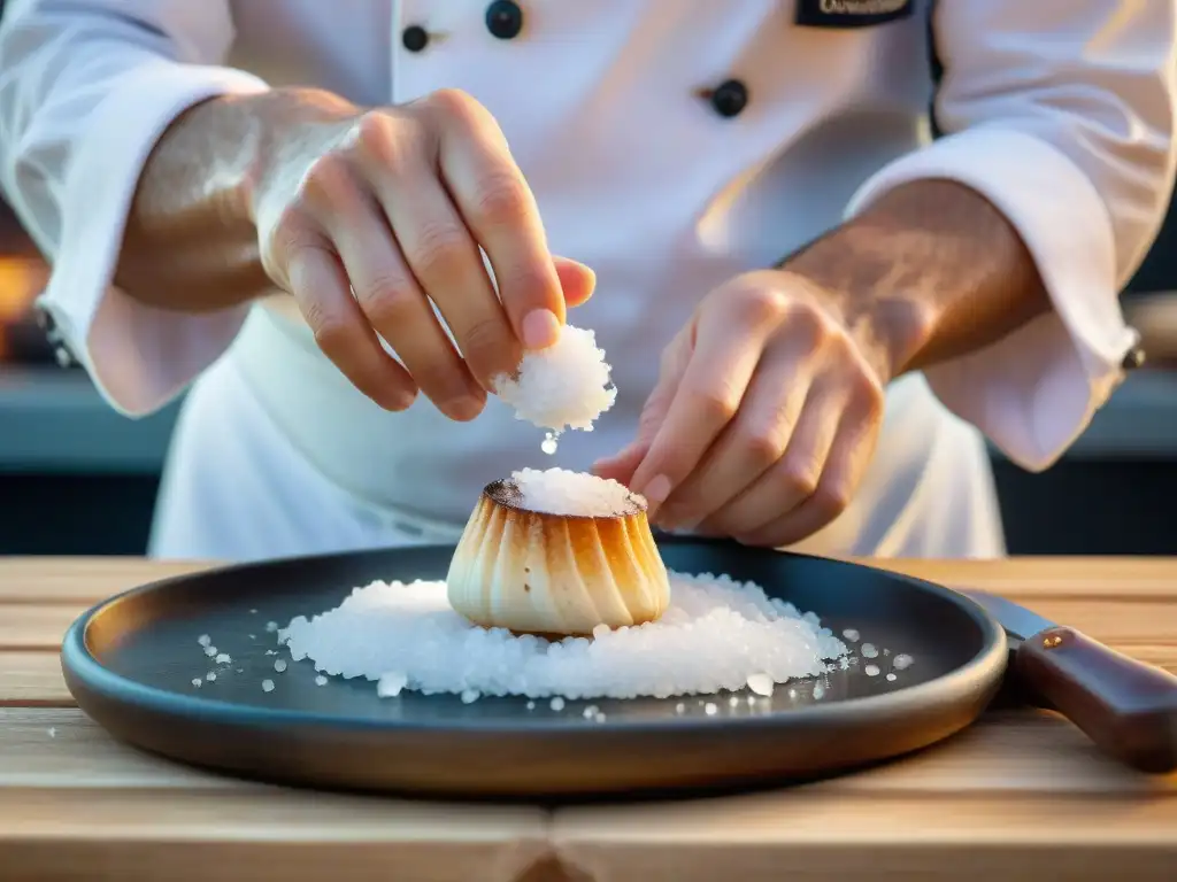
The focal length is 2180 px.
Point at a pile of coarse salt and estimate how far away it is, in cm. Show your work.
Location: (567, 667)
Edge pixels: (279, 639), (844, 648)
Apparent size = sqrt((844 - 279)**2 + (648 - 639)**2) = 565 px
True size ~ 21.9 cm
Depth = focal length * true size / apparent size = 2180 * 21.9 / 565 = 84.5 cm
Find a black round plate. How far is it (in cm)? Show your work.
Location: (513, 736)
Edge pixels: (68, 680), (993, 687)
Apparent size = sqrt((993 - 68)**2 + (687 - 680)**2) = 925 px
True size ~ 32.4 cm
Depth = focal length * true size / apparent size = 2180 * 32.4 / 925 = 76.4 cm
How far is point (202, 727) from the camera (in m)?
0.736
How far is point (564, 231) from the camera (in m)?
1.181
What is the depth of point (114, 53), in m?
1.159
